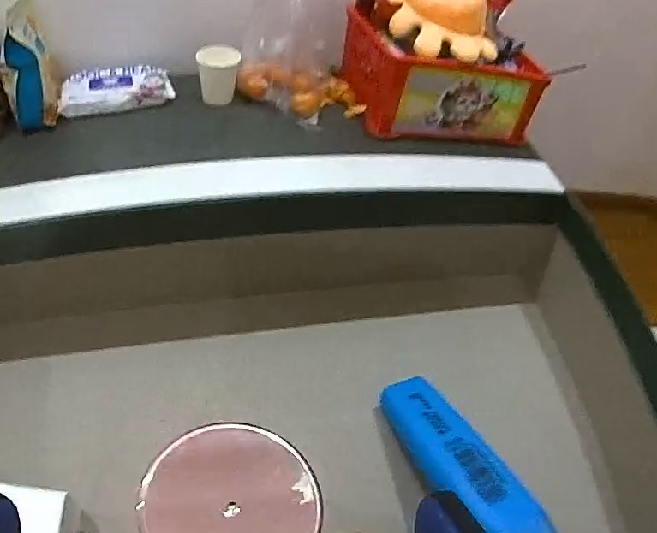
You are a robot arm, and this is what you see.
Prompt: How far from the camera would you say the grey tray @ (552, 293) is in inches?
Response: Somewhere near 9.5 in.

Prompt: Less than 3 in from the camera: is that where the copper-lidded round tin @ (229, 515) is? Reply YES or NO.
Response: NO.

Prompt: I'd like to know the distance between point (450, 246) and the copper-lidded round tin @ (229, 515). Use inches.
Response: Looks like 5.9 in.

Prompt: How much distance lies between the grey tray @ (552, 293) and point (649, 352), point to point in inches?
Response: I get 2.6 in.

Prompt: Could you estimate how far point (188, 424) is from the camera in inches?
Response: Around 7.0 in.

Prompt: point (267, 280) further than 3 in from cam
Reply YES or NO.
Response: YES.

